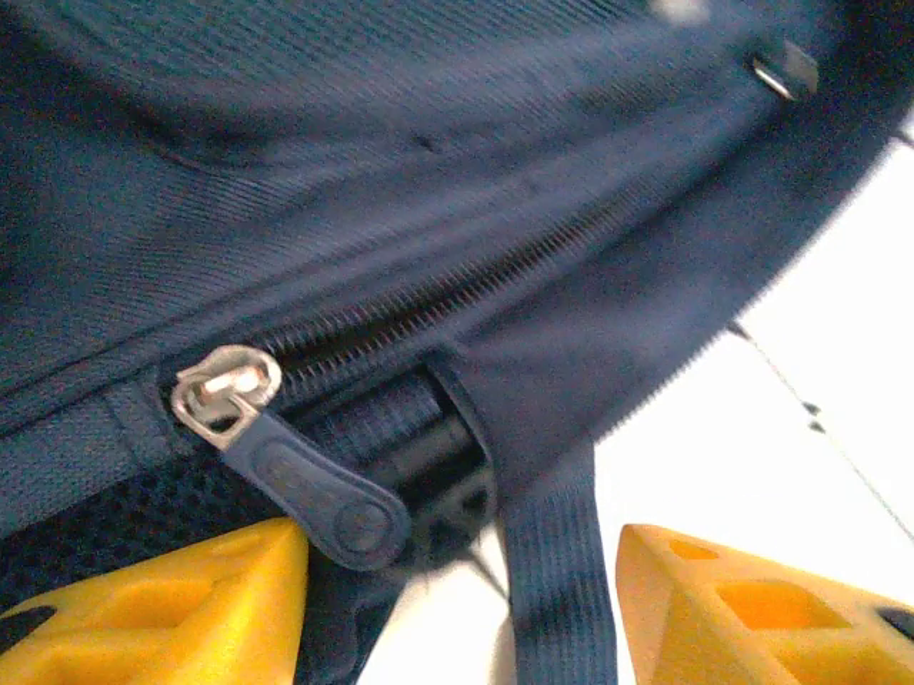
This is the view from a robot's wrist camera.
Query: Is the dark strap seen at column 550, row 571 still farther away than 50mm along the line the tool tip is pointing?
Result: No
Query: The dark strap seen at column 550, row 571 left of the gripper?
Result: No
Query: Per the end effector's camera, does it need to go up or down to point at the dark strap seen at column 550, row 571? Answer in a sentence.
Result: Move the hand down.
